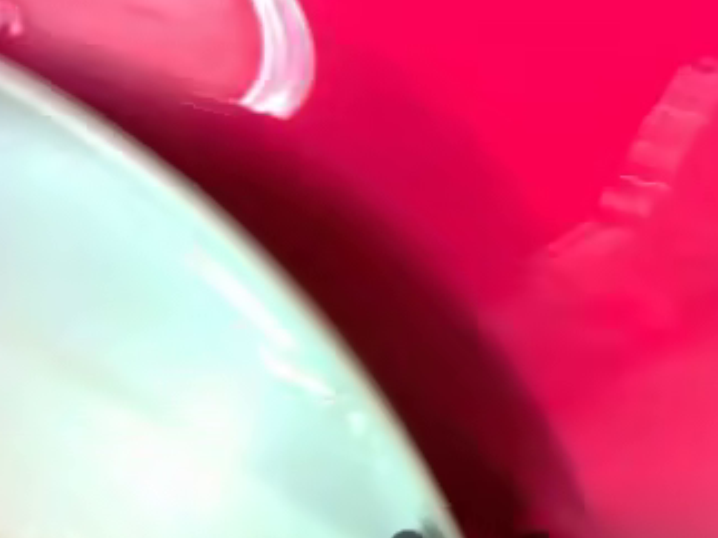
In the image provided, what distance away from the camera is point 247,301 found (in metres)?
0.098

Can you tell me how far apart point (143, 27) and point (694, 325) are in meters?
0.078

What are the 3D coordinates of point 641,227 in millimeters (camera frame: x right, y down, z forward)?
(34, -5, 83)

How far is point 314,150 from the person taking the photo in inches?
3.66

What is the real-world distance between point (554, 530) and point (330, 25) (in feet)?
0.236

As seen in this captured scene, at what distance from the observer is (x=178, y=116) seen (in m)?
0.096

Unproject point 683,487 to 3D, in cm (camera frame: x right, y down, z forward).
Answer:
(4.3, 2.9, 8.9)

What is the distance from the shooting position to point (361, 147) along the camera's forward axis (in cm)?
9.1

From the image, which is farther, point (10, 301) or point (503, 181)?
point (10, 301)

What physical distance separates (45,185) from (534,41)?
6.7cm

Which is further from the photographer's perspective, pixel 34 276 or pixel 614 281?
pixel 34 276

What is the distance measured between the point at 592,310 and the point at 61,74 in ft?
0.243

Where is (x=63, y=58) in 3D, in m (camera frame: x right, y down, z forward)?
(-0.037, -0.026, 0.099)

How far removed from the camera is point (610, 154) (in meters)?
0.083

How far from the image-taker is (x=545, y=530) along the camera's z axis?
0.095m

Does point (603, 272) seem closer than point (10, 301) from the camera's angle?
Yes

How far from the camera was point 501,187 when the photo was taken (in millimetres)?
87

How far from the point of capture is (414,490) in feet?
0.316

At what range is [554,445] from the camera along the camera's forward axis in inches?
3.64

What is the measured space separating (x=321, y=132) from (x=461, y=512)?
0.054m

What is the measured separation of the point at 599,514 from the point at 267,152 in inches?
2.55
